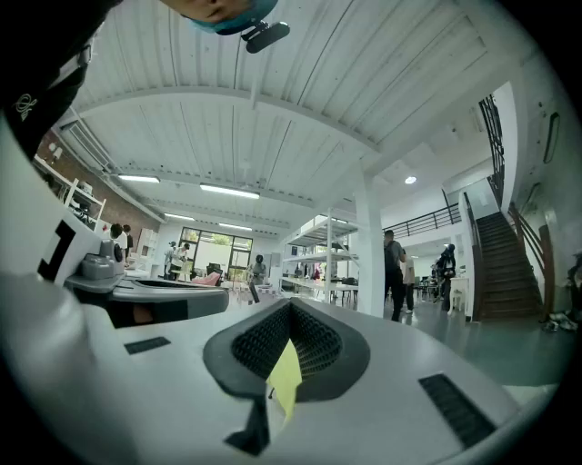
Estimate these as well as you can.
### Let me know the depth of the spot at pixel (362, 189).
Approx. 1.73 meters.

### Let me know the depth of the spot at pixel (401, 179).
Approx. 4.94 meters.

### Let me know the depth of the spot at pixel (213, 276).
Approx. 3.39 meters.

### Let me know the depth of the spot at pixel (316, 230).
Approx. 2.10 meters.

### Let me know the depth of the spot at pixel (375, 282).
Approx. 1.37 meters.

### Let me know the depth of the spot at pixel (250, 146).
Approx. 1.81 meters.

